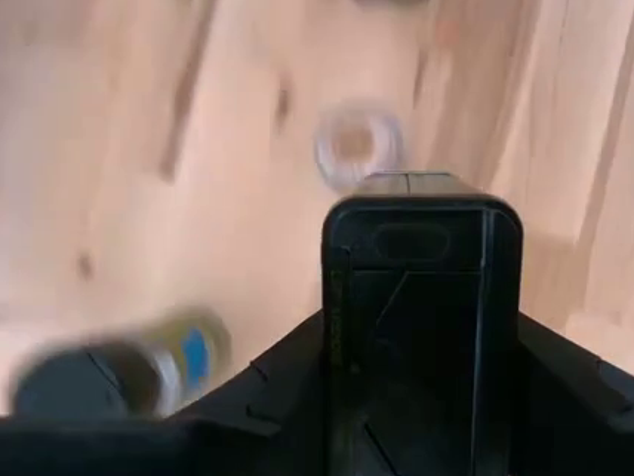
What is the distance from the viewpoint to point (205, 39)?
0.902ft

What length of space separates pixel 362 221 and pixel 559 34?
0.760ft

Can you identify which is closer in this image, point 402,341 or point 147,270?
point 402,341

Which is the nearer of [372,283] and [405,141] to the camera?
[372,283]

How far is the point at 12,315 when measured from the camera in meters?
0.29

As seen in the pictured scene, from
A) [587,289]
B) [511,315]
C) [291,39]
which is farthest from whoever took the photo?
[291,39]

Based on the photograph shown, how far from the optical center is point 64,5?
0.946 ft

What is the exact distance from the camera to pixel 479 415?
7.7 cm

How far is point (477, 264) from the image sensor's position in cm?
7.5

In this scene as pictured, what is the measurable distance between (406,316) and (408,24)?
22.4 centimetres

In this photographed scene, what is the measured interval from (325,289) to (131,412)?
4.80 inches

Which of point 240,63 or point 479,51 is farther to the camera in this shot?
point 240,63

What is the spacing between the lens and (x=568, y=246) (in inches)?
9.50

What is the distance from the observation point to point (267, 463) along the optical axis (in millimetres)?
54

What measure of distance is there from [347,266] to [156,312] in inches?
8.76

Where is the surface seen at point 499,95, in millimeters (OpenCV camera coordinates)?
(98, -76, 248)

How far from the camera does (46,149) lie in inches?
11.38

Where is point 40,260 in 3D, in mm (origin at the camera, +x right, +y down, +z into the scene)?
(-156, 13, 289)

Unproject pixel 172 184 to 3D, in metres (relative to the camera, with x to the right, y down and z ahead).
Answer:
(-0.079, -0.030, 0.277)

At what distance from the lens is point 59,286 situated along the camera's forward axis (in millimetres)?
287

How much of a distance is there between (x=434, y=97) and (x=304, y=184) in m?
0.09

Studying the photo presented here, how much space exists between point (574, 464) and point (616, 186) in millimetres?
224

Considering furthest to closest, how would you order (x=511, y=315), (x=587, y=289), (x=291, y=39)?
(x=291, y=39)
(x=587, y=289)
(x=511, y=315)
